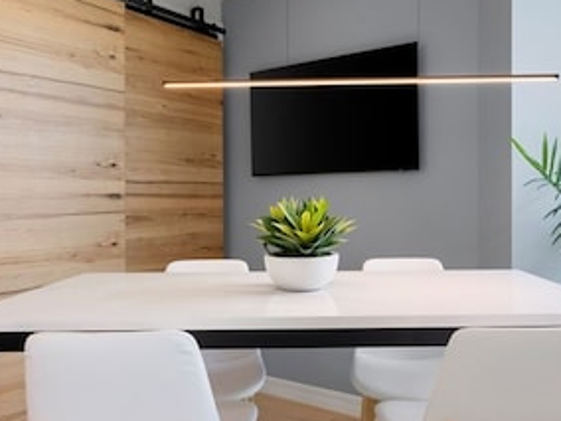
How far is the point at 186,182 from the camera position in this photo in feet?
13.2

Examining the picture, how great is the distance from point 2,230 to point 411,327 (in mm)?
2167

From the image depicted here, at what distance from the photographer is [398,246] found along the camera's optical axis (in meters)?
3.50

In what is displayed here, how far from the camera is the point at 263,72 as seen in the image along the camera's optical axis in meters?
4.09

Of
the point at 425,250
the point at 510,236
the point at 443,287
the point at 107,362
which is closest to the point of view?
the point at 107,362

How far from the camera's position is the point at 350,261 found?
3.69 meters

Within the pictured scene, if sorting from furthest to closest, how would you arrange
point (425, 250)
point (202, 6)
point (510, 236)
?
point (202, 6)
point (425, 250)
point (510, 236)

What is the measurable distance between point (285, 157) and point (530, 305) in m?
2.58

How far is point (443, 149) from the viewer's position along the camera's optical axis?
330 centimetres

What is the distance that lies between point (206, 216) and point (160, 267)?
50cm

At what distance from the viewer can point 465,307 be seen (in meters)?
1.47

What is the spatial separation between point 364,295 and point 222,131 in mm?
2783

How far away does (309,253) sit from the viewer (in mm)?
1764

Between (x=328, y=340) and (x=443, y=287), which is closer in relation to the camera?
(x=328, y=340)

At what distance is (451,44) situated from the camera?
3249mm

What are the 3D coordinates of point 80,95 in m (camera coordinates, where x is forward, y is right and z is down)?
(3.27, -1.00, -0.58)

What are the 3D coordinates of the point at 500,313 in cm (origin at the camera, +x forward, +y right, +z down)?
(138, 50, 23)

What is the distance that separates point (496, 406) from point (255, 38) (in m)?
3.36

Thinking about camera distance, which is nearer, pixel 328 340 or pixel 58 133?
pixel 328 340

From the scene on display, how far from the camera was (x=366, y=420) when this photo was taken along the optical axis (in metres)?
1.99

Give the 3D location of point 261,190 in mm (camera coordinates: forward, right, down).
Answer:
(4158, -114, -130)

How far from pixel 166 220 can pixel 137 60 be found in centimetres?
95

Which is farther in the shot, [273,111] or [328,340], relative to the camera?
[273,111]
